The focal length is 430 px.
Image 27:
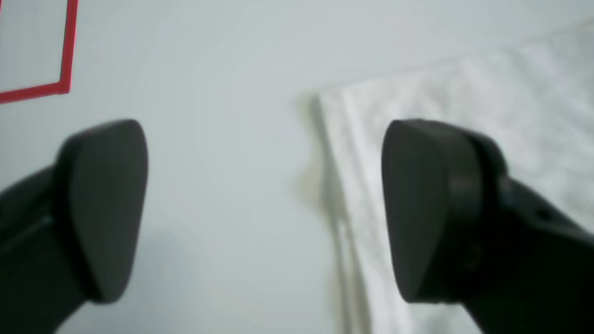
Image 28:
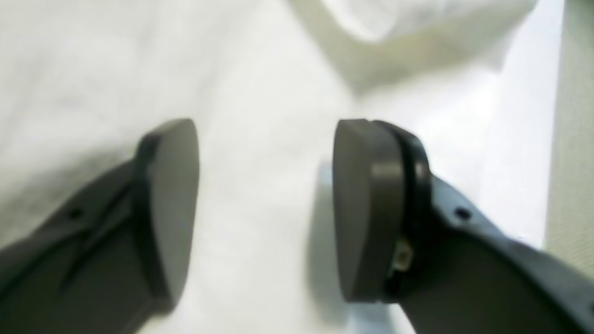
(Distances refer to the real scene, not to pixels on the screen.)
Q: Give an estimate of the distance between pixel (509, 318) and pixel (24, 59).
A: Approximately 12.5 cm
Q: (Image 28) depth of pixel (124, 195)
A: Approximately 8.3 cm
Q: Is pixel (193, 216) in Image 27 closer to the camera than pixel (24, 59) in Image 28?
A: No
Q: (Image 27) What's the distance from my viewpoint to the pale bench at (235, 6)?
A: Approximately 29.1 cm
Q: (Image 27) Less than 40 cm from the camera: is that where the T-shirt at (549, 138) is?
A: Yes
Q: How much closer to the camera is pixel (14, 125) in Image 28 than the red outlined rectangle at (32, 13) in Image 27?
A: 22.9 cm
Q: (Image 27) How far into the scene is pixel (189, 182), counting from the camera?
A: Approximately 26.3 cm
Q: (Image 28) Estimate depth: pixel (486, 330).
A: Approximately 7.2 cm
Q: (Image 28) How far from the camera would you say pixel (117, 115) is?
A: Approximately 11.6 cm
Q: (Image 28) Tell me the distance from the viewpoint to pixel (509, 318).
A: Approximately 6.7 cm
